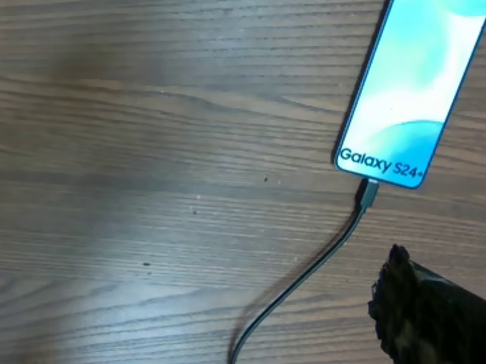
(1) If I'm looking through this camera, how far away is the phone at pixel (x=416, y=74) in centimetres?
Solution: 32.0 centimeters
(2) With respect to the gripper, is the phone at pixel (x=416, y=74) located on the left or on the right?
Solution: Right
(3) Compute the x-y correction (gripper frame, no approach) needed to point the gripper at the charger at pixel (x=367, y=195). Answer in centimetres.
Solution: Right 14.8 centimeters / down 12.6 centimeters
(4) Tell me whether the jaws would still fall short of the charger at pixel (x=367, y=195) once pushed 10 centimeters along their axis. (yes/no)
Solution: Yes
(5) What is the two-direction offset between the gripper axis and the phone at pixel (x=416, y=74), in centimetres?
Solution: Right 17.7 centimeters / down 3.3 centimeters
